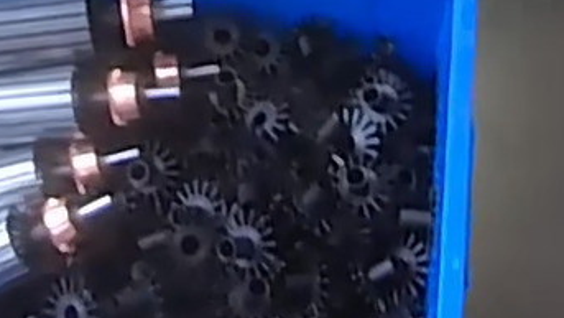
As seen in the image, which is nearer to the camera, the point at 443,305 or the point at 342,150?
the point at 443,305

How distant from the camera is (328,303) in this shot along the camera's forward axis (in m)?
0.724

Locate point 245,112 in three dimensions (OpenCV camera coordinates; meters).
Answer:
(-0.027, -0.034, 0.781)

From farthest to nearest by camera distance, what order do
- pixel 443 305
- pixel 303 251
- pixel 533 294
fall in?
pixel 533 294
pixel 303 251
pixel 443 305

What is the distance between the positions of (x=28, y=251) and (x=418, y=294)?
27.7 cm

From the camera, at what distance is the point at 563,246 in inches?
56.55

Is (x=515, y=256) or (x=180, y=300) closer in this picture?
(x=180, y=300)

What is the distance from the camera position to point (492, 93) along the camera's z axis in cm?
148.7

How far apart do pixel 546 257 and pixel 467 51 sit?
0.793 m

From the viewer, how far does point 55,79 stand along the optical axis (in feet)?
2.467

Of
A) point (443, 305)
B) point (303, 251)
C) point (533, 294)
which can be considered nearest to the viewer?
point (443, 305)

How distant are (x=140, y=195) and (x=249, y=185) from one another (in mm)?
90

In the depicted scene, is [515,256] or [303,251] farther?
[515,256]

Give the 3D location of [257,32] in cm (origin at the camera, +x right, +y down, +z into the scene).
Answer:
(-1.9, -9.9, 81.9)

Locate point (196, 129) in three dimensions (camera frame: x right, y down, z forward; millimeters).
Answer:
(-63, -22, 774)

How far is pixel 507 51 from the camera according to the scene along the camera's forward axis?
1479 mm

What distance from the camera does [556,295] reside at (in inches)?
56.27

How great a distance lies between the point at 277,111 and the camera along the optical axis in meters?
0.779

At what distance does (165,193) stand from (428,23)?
25.6cm

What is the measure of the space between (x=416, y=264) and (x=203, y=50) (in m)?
0.232

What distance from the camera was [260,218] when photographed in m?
0.720

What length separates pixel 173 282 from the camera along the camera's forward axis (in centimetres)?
71.2
